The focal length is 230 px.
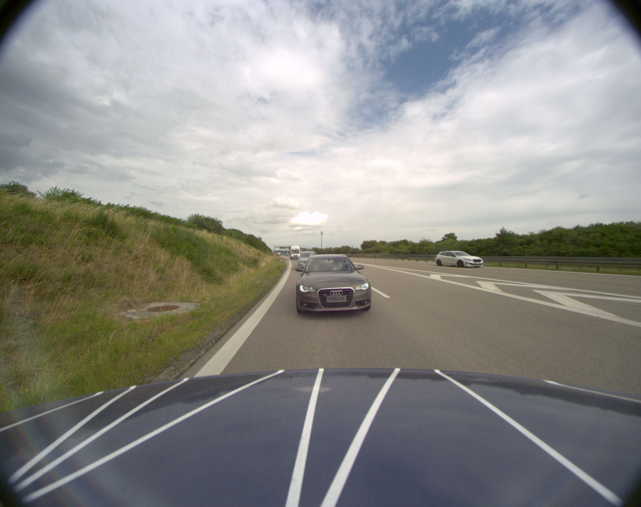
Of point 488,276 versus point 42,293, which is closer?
point 42,293

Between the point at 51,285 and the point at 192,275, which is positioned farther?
the point at 192,275

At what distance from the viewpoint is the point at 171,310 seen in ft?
23.3

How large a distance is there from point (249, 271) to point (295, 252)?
29.8 m

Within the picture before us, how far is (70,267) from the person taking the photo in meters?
7.20

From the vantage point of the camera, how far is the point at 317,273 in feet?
24.0

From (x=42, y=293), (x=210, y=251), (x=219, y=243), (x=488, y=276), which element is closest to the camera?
(x=42, y=293)

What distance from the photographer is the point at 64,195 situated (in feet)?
80.3

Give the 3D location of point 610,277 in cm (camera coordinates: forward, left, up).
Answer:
(1193, -1530, -114)

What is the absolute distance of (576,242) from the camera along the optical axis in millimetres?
30718

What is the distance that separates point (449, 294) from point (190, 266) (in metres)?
13.6

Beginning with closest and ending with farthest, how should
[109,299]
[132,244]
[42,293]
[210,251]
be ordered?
1. [42,293]
2. [109,299]
3. [132,244]
4. [210,251]

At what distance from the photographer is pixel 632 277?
11.9 meters

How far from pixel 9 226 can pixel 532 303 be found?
16211mm

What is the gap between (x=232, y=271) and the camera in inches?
692

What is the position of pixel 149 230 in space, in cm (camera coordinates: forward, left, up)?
(1376, 1054, 156)

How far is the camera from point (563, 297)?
7240 mm

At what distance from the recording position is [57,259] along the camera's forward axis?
7.14 meters

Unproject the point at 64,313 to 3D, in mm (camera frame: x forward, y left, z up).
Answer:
(5350, 6120, -1352)

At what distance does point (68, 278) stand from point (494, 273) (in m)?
20.4

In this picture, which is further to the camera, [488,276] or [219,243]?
[219,243]

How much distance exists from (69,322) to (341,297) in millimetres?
6375

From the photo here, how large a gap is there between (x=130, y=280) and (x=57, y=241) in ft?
8.36
